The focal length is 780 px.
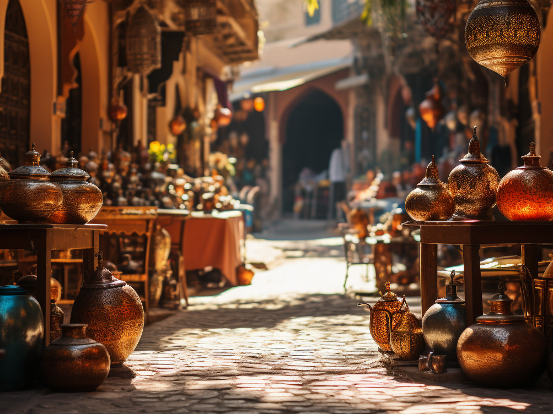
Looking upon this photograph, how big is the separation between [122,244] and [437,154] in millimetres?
13394

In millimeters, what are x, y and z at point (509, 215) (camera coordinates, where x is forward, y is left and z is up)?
(4712, -1389, -51)

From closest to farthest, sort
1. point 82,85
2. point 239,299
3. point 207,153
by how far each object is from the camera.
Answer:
point 239,299 < point 82,85 < point 207,153

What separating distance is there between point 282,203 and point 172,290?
20611 mm

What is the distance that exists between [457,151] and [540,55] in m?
4.58

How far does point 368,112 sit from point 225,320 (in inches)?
702

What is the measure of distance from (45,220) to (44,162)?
3.51 meters

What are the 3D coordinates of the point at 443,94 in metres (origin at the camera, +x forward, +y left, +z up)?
(13.83, -2.93, 1.97)

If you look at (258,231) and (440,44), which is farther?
(258,231)

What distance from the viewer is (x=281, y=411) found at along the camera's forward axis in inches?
145

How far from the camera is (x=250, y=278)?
1047 cm

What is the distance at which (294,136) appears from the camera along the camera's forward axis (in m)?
31.8

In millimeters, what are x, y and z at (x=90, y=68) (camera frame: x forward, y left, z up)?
(10349, 2487, 1857)

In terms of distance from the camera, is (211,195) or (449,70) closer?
(211,195)

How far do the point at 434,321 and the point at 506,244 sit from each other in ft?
2.00

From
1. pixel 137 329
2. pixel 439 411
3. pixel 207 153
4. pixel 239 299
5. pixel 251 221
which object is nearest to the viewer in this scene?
pixel 439 411

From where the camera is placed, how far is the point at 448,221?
477 cm

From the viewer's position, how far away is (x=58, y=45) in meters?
9.09

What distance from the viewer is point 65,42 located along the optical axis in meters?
9.11

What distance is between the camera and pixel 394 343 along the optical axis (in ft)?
15.9

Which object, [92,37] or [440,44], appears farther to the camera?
[440,44]

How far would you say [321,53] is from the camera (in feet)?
94.3

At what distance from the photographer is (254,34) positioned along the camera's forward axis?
643 inches
